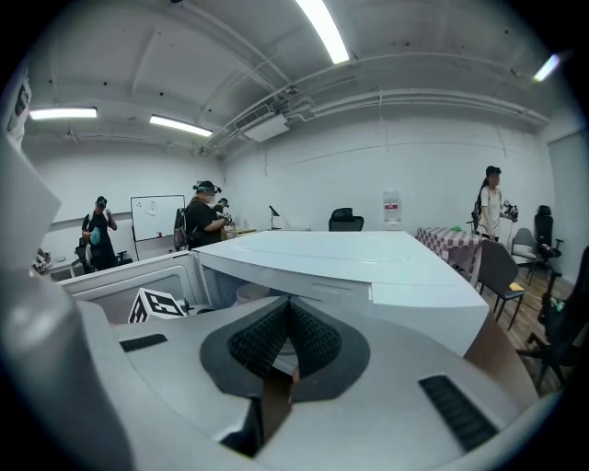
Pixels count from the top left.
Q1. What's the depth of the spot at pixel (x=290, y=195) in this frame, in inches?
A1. 114.2 in.

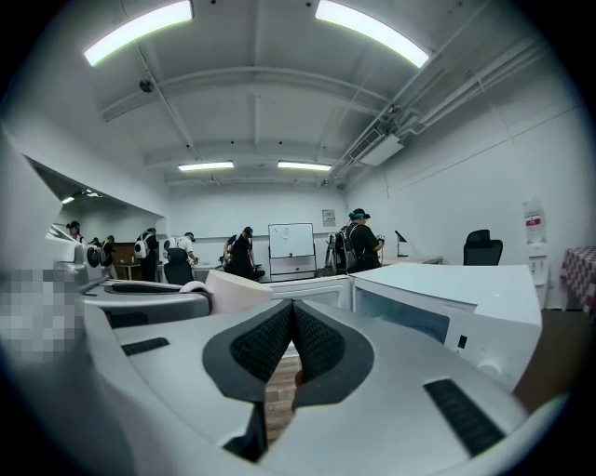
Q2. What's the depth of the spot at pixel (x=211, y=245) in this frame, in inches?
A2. 140.8 in.

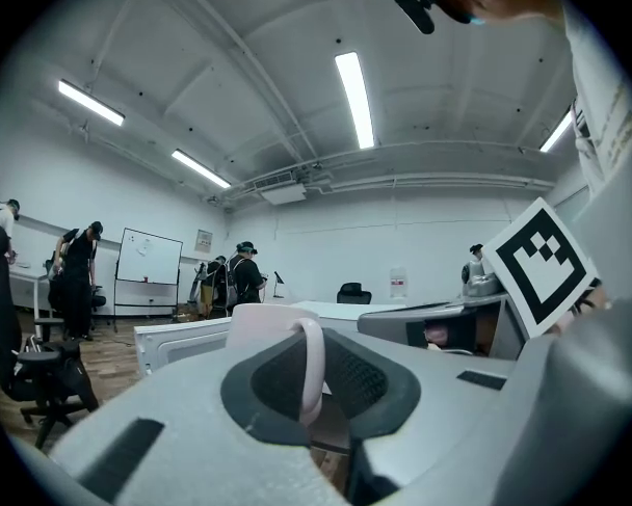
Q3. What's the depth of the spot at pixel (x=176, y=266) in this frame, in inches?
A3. 99.2 in.

